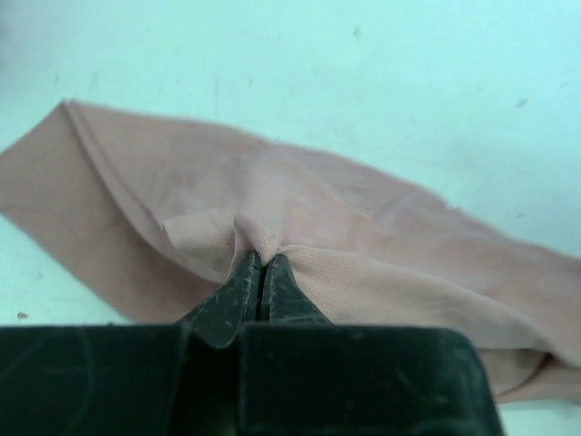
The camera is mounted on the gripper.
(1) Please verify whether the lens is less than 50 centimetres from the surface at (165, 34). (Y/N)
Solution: Y
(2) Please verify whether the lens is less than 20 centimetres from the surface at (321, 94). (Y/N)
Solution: N
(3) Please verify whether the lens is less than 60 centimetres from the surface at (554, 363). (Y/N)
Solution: Y
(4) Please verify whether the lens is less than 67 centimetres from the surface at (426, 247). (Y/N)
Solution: Y
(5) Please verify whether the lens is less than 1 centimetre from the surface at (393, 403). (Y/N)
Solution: N
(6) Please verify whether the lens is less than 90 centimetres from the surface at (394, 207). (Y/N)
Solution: Y
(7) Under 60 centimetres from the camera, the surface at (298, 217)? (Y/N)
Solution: Y
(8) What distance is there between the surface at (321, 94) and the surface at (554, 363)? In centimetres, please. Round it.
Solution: 32 centimetres
